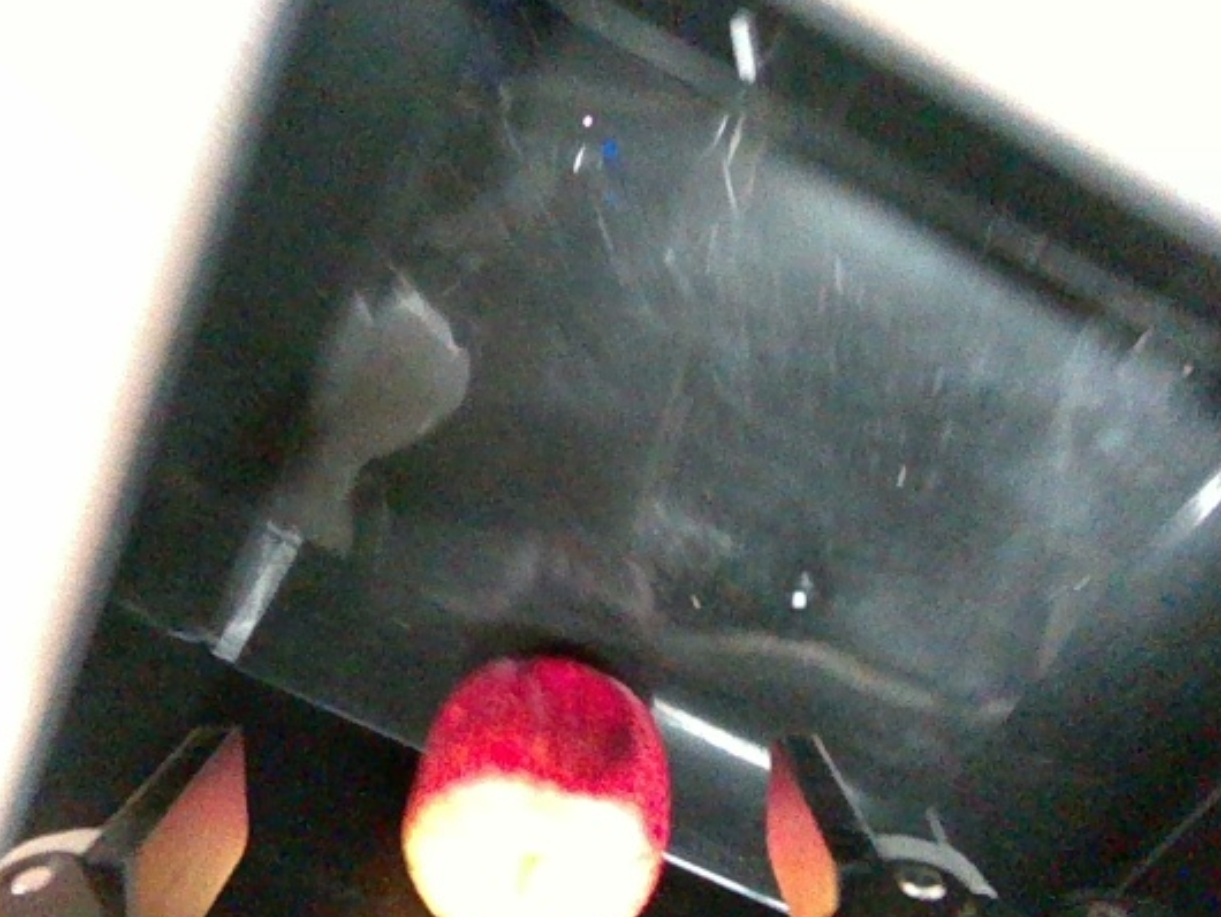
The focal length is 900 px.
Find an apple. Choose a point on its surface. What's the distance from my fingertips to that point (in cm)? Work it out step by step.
Where the fingertips would meet: at (506, 780), depth ~ 16.4 cm
Apple: at (537, 807), depth ~ 22.0 cm
Ahead = object depth - fingertip depth = 22.0 - 16.4 = 5.6 cm
Right of the fingertips ~ 0.4 cm
Down from the fingertips ~ 2.8 cm
Straight-line distance = sqrt(ahead**2 + right**2 + down**2) = sqrt(5.6**2 + 0.4**2 + 2.8**2) = 6.3 cm
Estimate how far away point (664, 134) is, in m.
0.223
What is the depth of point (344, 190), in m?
0.219
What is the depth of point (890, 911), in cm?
10.0
